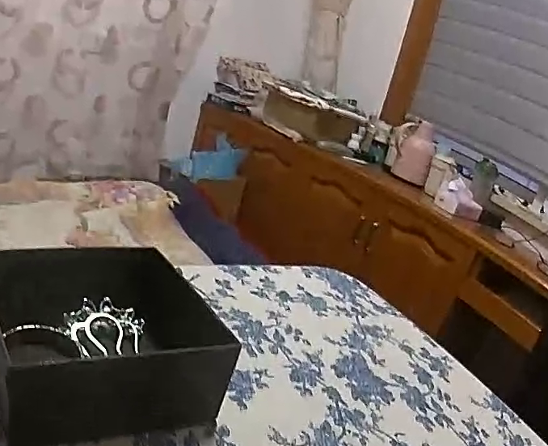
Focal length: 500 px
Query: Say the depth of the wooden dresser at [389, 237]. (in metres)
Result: 1.62
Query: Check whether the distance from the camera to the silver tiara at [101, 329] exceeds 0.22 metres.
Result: yes
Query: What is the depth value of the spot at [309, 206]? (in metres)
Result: 1.89
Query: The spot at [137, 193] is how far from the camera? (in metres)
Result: 1.50
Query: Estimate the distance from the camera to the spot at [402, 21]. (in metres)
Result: 2.09
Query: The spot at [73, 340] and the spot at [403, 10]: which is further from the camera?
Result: spot at [403, 10]
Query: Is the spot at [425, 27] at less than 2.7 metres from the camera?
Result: yes
